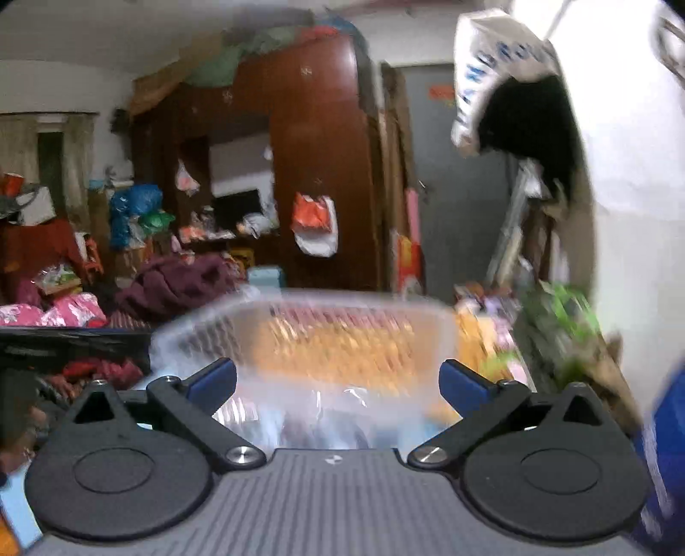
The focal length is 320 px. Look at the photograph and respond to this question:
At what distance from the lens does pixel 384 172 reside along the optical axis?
8.359 feet

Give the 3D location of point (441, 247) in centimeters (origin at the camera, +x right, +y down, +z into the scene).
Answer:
(84.2, -32.1, 254.8)

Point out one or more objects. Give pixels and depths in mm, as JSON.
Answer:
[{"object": "basket", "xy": [343, 338], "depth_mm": 387}]

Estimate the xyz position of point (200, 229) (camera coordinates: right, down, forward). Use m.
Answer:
(-1.466, -0.601, 3.103)

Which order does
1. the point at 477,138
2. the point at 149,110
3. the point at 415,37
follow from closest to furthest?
the point at 477,138 < the point at 415,37 < the point at 149,110

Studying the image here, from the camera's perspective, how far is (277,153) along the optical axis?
2.456 metres

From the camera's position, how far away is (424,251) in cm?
260.0

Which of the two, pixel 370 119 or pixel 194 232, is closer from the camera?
pixel 370 119

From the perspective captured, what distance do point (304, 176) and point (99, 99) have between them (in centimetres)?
314.0

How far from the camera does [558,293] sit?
57.9cm

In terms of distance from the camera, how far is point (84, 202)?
2.778 m

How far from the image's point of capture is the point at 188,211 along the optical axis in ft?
9.990

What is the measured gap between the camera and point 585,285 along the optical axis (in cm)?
92.3

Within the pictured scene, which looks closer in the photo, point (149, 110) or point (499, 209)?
point (499, 209)

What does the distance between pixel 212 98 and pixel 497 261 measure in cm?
278.9

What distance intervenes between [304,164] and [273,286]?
103.7 cm

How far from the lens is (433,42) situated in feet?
7.324

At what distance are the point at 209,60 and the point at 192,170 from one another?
48.00 inches
